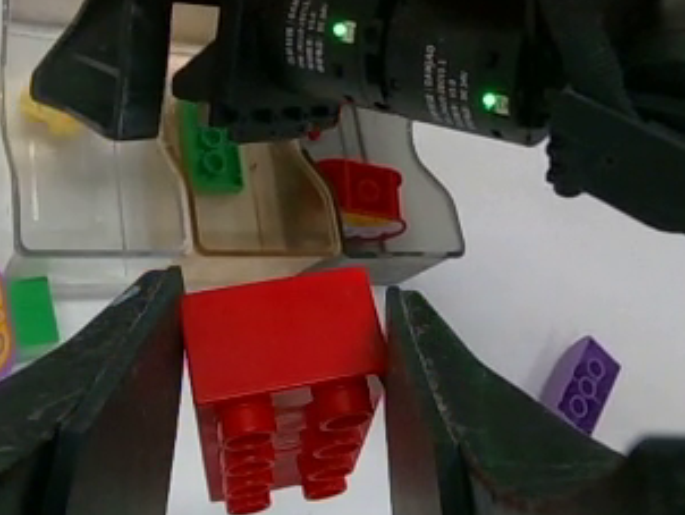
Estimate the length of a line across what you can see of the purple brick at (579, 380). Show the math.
Real size ≈ 3.7 cm
Opposite edges: (555, 364), (606, 398)
Size in pixels = sqrt((606 - 555)^2 + (398 - 364)^2) = 61 px
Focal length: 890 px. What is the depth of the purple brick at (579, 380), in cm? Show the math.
Distance from the camera = focal length * real size / size in pixels = 890 * 3.7 / 61 = 54.0 cm
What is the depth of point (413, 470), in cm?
10.1
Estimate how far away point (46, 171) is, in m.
0.459
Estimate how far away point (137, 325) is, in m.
0.119
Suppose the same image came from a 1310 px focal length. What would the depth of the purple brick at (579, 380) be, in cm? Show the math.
Distance from the camera = focal length * real size / size in pixels = 1310 * 3.7 / 61 = 79.5 cm
